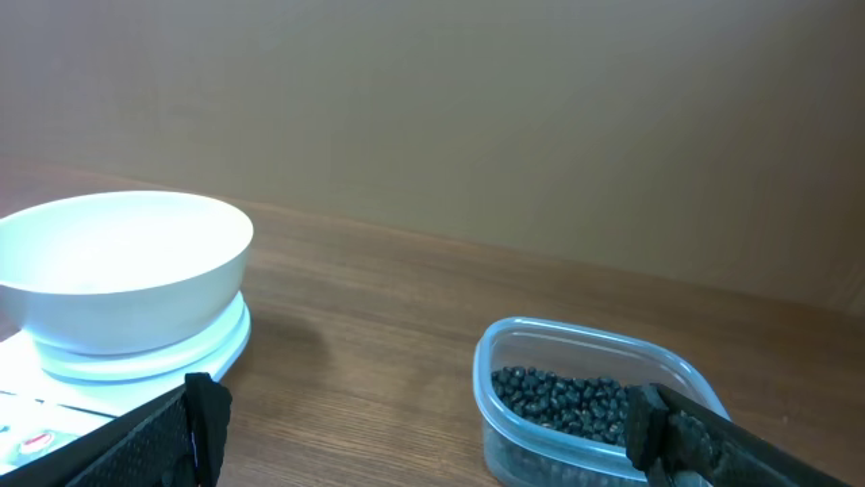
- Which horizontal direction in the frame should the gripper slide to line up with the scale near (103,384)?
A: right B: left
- B
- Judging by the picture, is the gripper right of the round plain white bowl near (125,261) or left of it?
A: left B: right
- B
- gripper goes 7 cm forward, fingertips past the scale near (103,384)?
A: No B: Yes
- A
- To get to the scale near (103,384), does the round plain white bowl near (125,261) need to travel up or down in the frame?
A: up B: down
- B
